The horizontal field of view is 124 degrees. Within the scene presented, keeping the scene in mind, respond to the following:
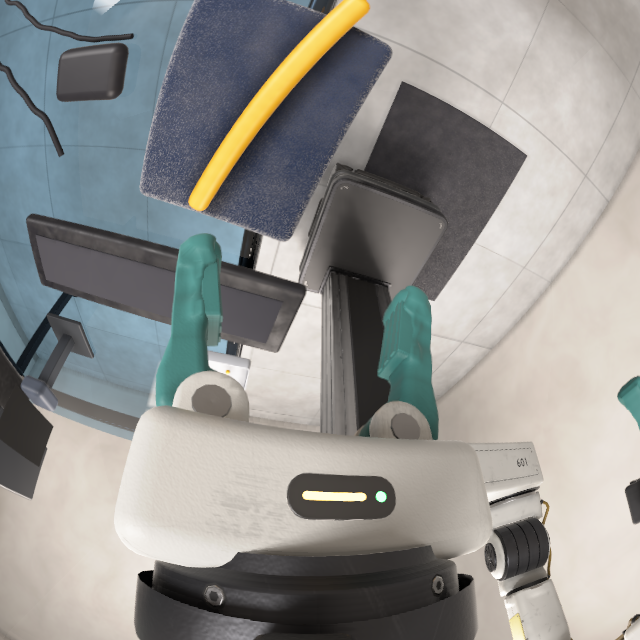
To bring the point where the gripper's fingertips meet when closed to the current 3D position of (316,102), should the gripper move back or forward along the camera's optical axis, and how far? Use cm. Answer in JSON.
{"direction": "forward", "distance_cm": 12.6}

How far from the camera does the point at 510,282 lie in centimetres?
134.3

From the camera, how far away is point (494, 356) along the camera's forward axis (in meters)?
1.70

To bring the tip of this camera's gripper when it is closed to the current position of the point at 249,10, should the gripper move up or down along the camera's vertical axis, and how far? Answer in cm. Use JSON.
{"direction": "up", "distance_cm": 28.5}

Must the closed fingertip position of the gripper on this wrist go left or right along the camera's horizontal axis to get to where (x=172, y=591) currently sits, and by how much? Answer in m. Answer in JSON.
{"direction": "left", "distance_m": 0.018}

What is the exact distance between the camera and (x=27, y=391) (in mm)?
379

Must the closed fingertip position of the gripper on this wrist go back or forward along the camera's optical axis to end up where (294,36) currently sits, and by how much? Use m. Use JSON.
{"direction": "forward", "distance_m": 0.072}

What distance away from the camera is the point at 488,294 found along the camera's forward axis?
4.611 feet

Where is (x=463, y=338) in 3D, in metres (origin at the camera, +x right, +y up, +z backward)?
(0.873, -0.112, -1.655)

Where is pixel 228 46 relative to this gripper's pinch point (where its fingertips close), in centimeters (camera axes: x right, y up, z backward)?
(-8.7, 25.7, -7.5)

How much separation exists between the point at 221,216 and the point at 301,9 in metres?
0.26

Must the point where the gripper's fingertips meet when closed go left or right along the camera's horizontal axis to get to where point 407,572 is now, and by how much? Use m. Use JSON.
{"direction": "right", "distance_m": 0.017}

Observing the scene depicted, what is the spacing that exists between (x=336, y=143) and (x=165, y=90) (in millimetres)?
203

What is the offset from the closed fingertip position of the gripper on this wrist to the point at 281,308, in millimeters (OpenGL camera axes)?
(-55, 1, -335)

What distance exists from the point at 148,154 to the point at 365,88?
25.7 centimetres

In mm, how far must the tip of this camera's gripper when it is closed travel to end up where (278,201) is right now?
247

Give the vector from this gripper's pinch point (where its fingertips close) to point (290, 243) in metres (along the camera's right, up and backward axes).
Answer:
(-0.119, 0.304, -1.088)

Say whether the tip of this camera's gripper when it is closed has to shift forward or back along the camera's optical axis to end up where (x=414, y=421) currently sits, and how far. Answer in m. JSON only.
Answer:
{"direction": "back", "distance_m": 0.046}

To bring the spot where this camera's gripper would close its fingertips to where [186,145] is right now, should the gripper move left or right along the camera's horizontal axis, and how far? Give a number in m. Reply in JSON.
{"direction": "left", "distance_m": 0.147}

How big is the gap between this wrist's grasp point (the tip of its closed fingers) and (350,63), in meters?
0.26
